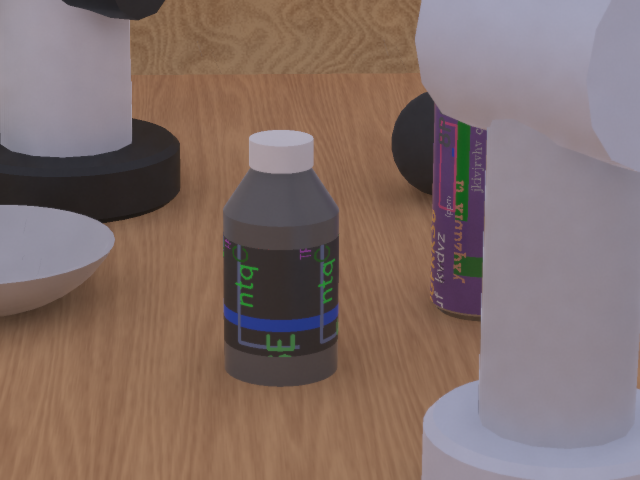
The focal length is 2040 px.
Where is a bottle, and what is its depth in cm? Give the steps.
Location: (281, 267)
Edges: (281, 130), (281, 386)
Size in the image = 386 - 130 = 256 px
Actual size ~ 12.0 cm
Depth = focal length * actual size / size in the image = 2040 * 12.0 / 256 = 95.6 cm
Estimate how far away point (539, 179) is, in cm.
77.5
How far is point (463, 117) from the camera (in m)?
0.803
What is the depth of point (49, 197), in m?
1.189
